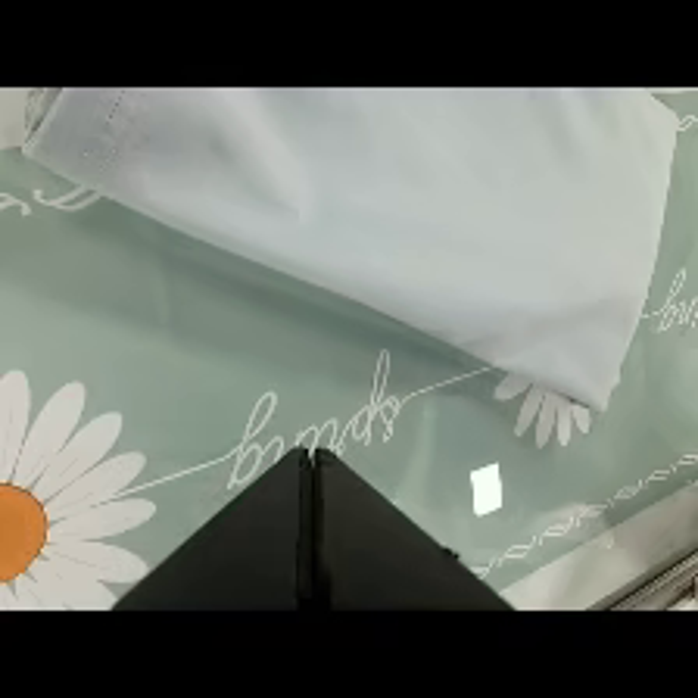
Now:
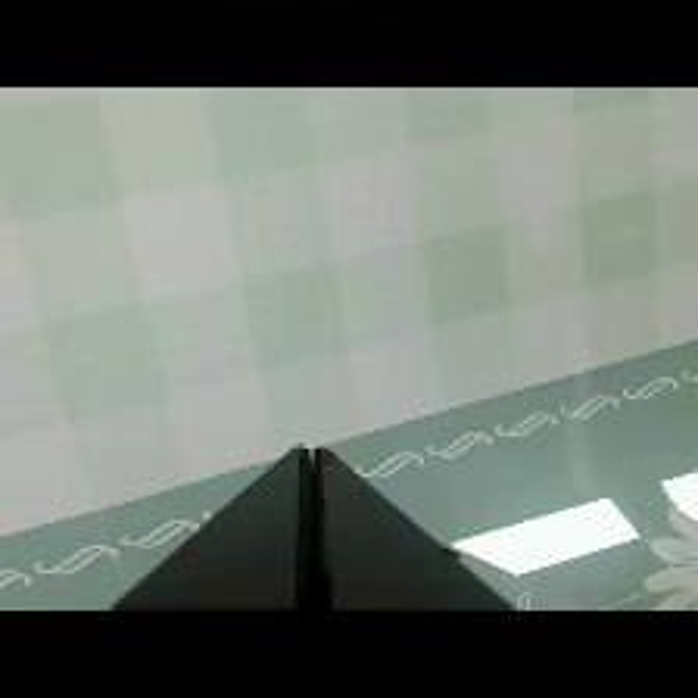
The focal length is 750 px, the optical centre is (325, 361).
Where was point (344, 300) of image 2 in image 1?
out of view
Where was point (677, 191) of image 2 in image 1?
out of view
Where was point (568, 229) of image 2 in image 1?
out of view
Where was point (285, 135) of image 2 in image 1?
out of view
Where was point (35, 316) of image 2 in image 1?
out of view
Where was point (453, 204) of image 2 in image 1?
out of view
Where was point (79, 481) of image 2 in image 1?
out of view
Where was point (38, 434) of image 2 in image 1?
out of view
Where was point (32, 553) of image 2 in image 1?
out of view
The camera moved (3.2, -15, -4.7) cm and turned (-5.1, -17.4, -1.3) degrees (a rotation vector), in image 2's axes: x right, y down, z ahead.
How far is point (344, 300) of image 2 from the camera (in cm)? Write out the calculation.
Match in image 1: out of view, so can't triangulate
Estimated depth ~ 31.3 cm
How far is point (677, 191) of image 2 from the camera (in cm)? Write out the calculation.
Match in image 1: out of view, so can't triangulate
Estimated depth ~ 34.8 cm
